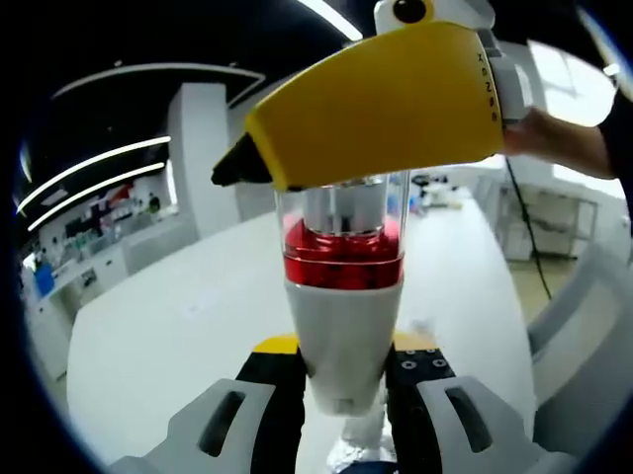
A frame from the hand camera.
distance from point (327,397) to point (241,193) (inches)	132.5
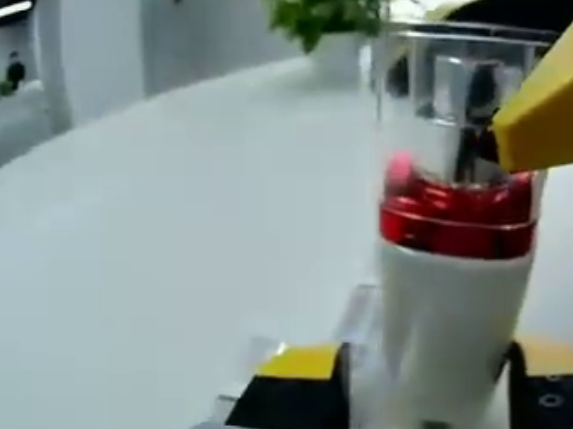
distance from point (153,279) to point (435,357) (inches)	9.7
